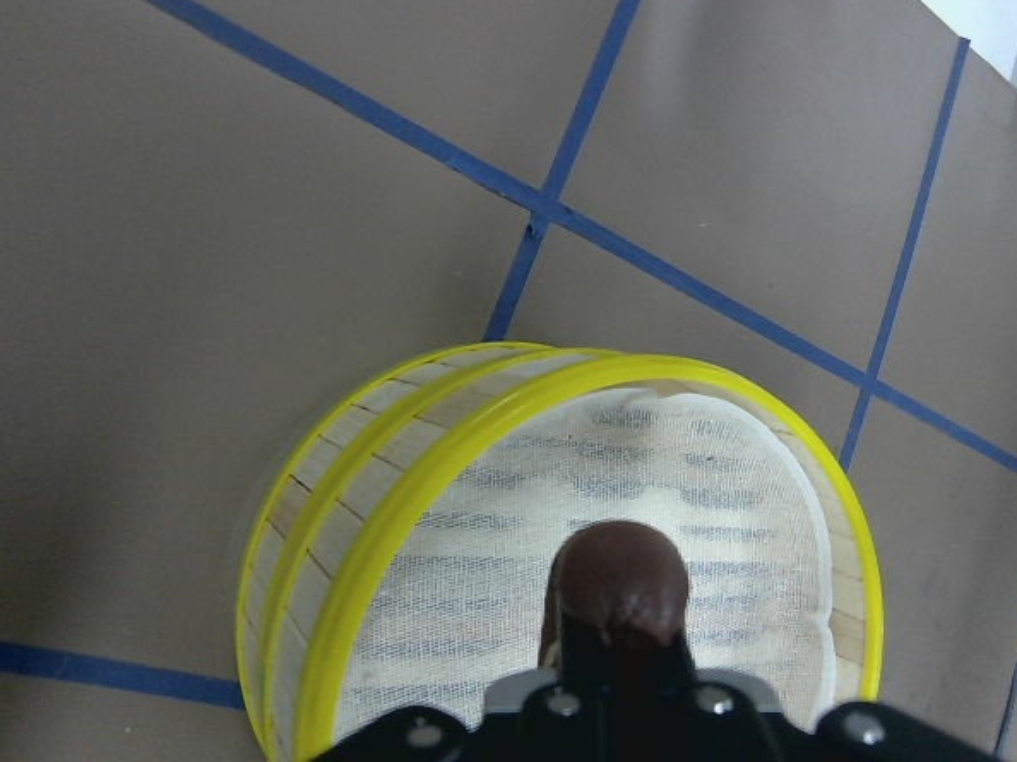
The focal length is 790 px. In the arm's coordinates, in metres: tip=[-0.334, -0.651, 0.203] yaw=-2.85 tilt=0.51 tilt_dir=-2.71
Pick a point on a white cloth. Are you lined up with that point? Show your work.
White cloth: at (685, 454)
Going straight down, the gripper lands at: (429, 523)
Offset right in the image ≈ 0.104 m
Offset up in the image ≈ 0.013 m
Image right, in the arm's axes = (cos(yaw), sin(yaw)) = (cos(-2.85), sin(-2.85)) = (-0.958, -0.287)
Image up, in the arm's axes = (-sin(yaw), cos(yaw)) = (0.287, -0.958)
Move = offset right · image right + offset up · image up = 0.104 · (-0.958, -0.287) + 0.013 · (0.287, -0.958) = (-0.096, -0.042) m
Target = tip + move = (-0.334, -0.651) + (-0.096, -0.042) = (-0.430, -0.693) m
Length of the move = √((-0.096)² + (-0.042)²) = 0.105 m
Lined up (within 0.02 m)? 0.105 ≥ 0.02, so no
